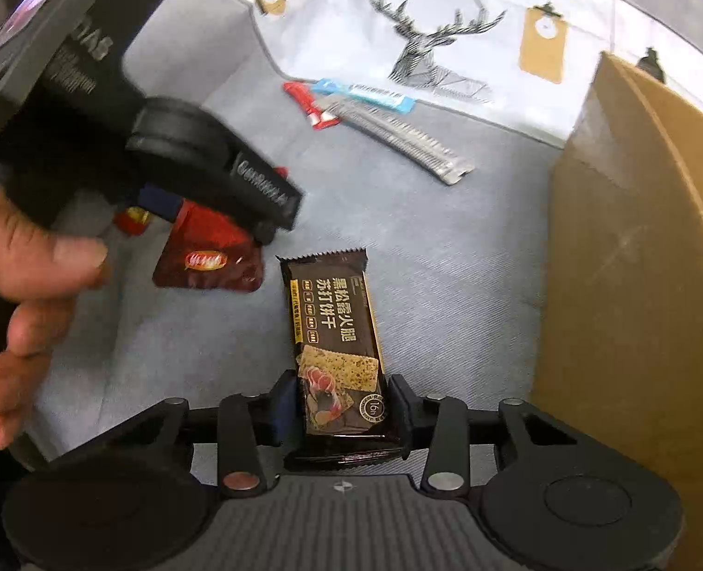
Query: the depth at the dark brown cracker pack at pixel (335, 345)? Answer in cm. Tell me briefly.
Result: About 14.1 cm from the camera.
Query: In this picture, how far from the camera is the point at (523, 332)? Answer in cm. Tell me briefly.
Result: 19.6 cm or so.
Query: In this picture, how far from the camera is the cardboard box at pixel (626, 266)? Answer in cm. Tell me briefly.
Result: Approximately 11.8 cm.
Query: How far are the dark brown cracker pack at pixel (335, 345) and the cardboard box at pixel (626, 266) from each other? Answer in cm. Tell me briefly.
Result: The distance is about 13.5 cm.
